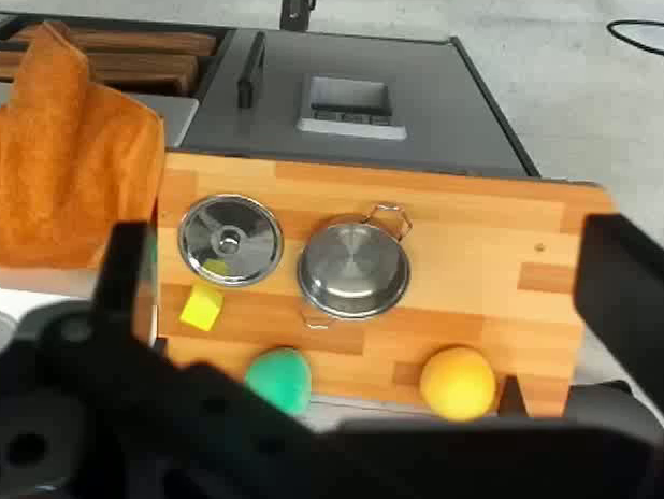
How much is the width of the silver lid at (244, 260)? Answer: 3.8 inches
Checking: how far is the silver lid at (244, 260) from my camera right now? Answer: 29.1 inches
